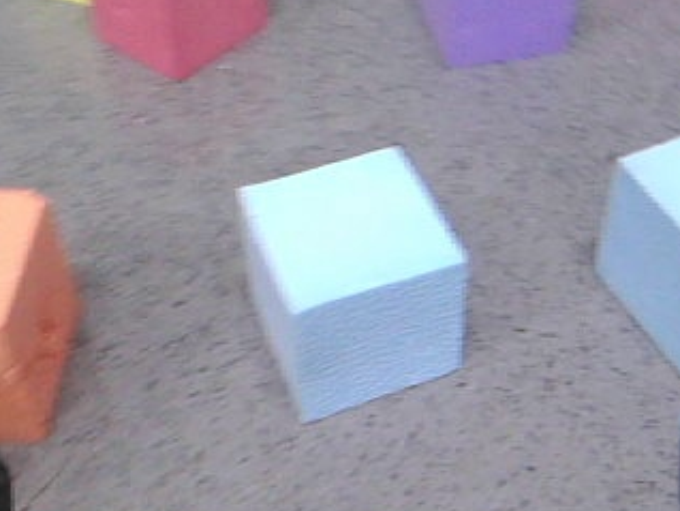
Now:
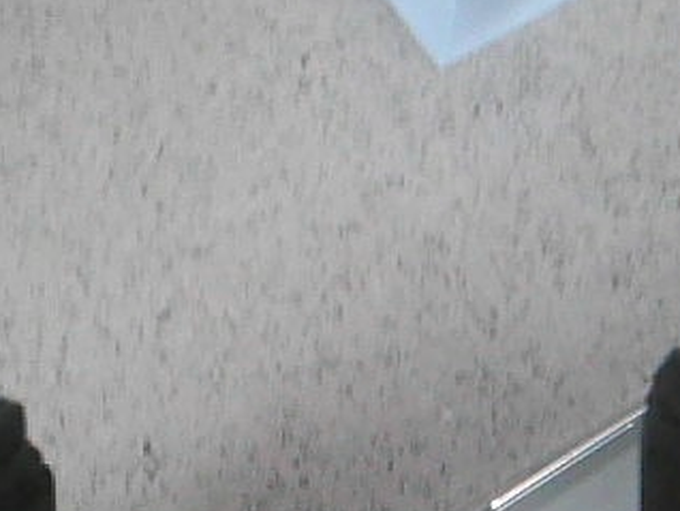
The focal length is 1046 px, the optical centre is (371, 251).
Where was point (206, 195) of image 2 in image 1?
[454, 486]
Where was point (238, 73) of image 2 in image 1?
[486, 373]
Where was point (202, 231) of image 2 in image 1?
out of view
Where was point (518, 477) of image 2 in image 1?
out of view
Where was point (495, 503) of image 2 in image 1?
out of view
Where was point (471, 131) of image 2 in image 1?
out of view
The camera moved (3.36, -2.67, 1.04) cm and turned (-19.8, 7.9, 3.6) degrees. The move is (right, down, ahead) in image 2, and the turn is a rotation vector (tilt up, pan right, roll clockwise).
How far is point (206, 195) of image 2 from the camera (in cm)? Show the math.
In image 1: (454, 486)
Lens distortion: small
Corrected for the turn = (454, 486) rotated by (19.8, -7.9, -3.6) degrees = (311, 119)
Parallax in x = 311 - 206 = 105 px
Pixels from centre = 311 - 371 = -60 px
Depth = (focal length · move right - pixels from centre · move ahead) / parallax = (1046 · 3.36 - (-60) · 1.04) / 105 = (3514.56 - (-62.4)) / 105 = 3576.96 / 105 = 34.1 cm
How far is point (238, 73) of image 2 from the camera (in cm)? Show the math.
In image 1: (486, 373)
Lens distortion: small
Corrected for the turn = (486, 373) rotated by (19.8, -7.9, -3.6) degrees = (337, 4)
Parallax in x = 337 - 238 = 99 px
Pixels from centre = 337 - 371 = -34 px
Depth = (focal length · move right - pixels from centre · move ahead) / parallax = (1046 · 3.36 - (-34) · 1.04) / 99 = (3514.56 - (-35.36)) / 99 = 3549.92 / 99 = 35.9 cm
